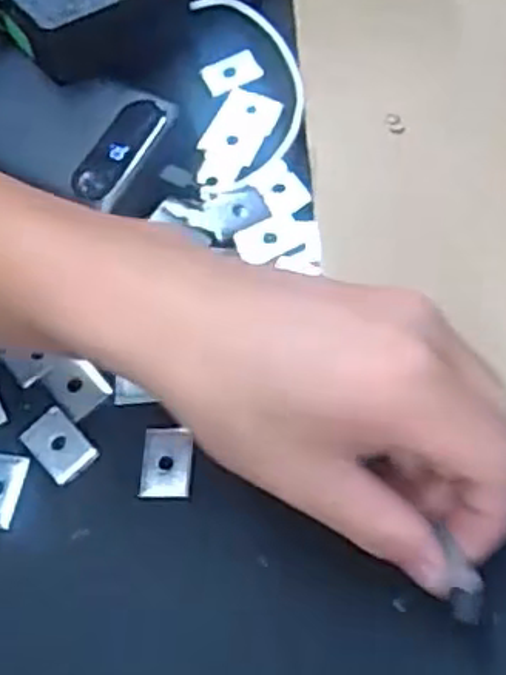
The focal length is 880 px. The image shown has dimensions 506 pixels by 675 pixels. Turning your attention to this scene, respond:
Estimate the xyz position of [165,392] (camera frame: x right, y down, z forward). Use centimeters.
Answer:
(-2.5, 1.6, 26.7)

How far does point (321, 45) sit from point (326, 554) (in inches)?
9.98

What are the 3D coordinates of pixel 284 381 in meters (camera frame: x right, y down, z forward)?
(0.010, 0.012, 0.251)

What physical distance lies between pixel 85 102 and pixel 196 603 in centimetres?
23.2

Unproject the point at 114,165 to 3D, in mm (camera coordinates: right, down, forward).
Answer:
(-61, -78, 404)

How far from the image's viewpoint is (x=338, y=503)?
26.8 centimetres

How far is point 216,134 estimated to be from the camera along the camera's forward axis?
0.424m

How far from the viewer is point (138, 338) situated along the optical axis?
0.265 meters

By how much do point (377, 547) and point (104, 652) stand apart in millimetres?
127

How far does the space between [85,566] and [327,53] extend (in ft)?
0.878

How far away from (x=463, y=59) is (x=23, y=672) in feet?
1.069

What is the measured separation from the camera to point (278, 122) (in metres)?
0.426

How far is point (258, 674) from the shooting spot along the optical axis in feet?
1.089

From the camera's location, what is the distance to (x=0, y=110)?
16.82 inches

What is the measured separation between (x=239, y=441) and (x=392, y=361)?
0.171 ft

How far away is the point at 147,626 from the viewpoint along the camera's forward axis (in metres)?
0.345

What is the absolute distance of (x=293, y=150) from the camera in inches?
16.09

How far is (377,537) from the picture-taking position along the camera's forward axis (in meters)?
0.273
